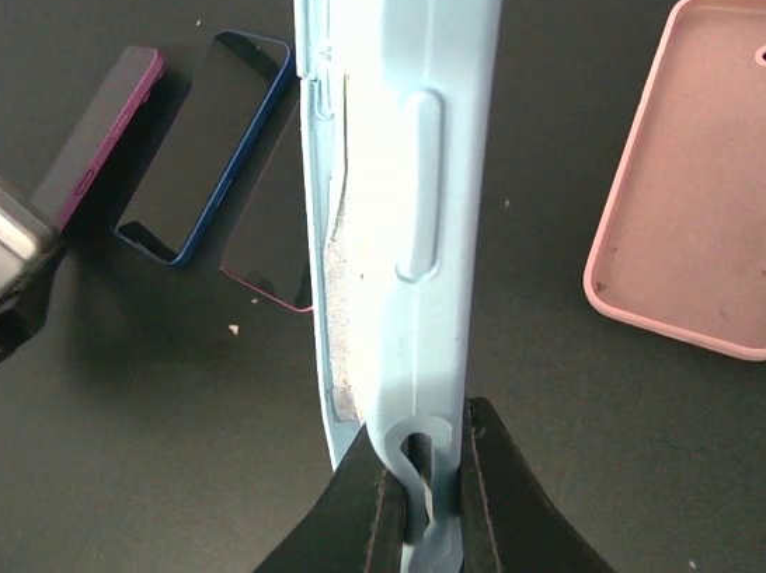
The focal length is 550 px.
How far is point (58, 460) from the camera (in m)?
0.301
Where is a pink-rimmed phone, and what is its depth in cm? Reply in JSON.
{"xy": [272, 244], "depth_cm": 28.6}
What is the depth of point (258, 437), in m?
0.261
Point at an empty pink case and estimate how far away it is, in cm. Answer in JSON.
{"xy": [728, 167], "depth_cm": 21.9}
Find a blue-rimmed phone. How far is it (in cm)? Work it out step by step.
Pixel: (209, 146)
Endpoints: (145, 254), (264, 37)
Apparent size = sqrt((264 - 145)^2 + (254 - 37)^2) = 247 px
Real size: about 14.8 cm
Distance from the camera = focal length * real size / apparent size = 550 * 14.8 / 247 = 33.0 cm
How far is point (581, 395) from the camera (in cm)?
21.6
